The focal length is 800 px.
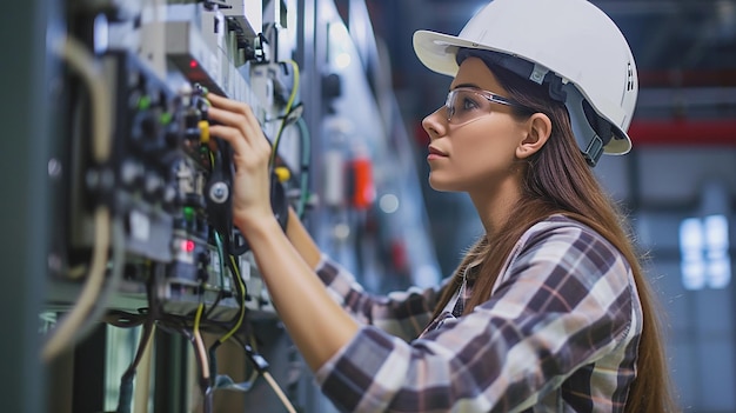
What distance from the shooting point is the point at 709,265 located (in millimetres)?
9008

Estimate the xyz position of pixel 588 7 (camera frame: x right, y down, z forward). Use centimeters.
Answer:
(42, -38, 151)

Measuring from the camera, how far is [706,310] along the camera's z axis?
9039 mm

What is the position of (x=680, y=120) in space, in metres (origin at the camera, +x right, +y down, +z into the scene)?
(2.63, -0.72, 6.71)

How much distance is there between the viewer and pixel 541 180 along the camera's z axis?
137 centimetres

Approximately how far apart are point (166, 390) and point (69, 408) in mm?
288

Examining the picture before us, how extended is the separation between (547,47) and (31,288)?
1.03 meters

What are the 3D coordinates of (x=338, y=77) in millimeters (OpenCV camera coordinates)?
(-89, -384, 2367)

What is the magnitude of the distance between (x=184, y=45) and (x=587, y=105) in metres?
0.82

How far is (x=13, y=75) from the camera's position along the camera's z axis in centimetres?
68

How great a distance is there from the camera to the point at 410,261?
694cm

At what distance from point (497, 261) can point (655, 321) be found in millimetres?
292

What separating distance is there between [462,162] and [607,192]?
0.94 ft

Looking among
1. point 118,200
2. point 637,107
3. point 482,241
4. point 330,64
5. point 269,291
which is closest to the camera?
point 118,200

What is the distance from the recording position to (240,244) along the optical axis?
1220mm

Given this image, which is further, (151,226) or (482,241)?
(482,241)

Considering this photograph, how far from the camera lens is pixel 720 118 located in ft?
26.7

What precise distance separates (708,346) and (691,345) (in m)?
0.18

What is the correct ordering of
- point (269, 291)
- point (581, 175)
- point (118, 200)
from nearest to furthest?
point (118, 200) → point (269, 291) → point (581, 175)

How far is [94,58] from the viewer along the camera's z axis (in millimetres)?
811

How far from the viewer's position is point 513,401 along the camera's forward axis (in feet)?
3.21

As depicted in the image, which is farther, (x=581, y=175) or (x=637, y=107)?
(x=637, y=107)

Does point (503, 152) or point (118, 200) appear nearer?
point (118, 200)
